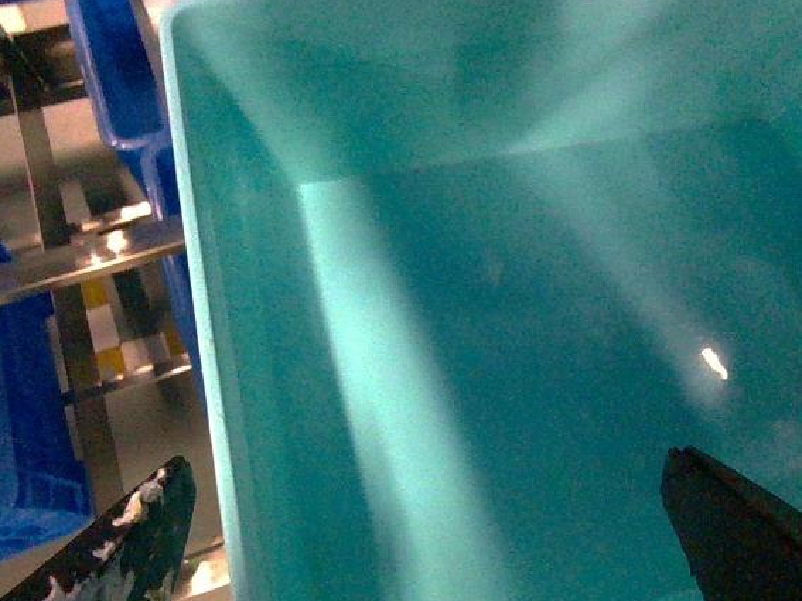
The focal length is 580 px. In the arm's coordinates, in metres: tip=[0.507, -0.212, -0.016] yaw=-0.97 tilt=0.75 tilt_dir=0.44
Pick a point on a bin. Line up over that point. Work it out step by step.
Bin: pixel (488, 276)
Going straight down, the gripper lands at: (362, 467)
Error right in the picture ≈ 0.064 m
Error up in the picture ≈ 0.087 m
Picture right, in the arm's axes = (cos(yaw), sin(yaw)) = (cos(-0.97), sin(-0.97)) = (0.565, -0.825)
Picture up, in the arm's axes = (-sin(yaw), cos(yaw)) = (0.825, 0.565)
Move = error right · picture right + error up · picture up = 0.064 · (0.565, -0.825) + 0.087 · (0.825, 0.565) = (0.108, -0.004) m
Target = tip + move = (0.507, -0.212) + (0.108, -0.004) = (0.615, -0.216) m
Length of the move = √(0.108² + (-0.004)²) = 0.108 m
Already lined up (within 0.02 m)? 0.108 ≥ 0.02, so no
